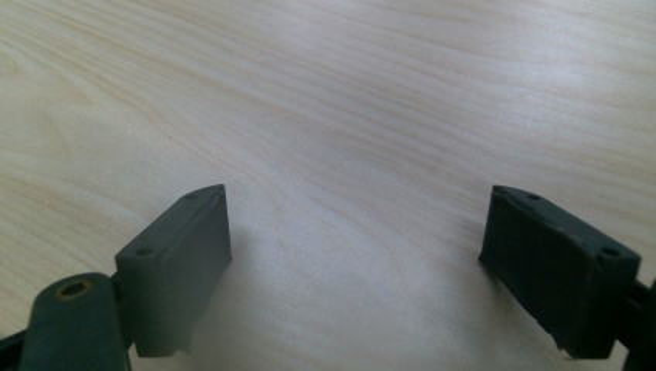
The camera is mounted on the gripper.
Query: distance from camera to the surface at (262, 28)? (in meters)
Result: 0.154 m
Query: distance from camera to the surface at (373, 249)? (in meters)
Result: 0.103 m
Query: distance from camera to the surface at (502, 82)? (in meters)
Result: 0.137 m
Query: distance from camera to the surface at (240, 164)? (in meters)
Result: 0.118 m
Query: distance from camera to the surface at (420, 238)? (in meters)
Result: 0.105 m
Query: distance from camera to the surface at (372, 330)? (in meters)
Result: 0.092 m
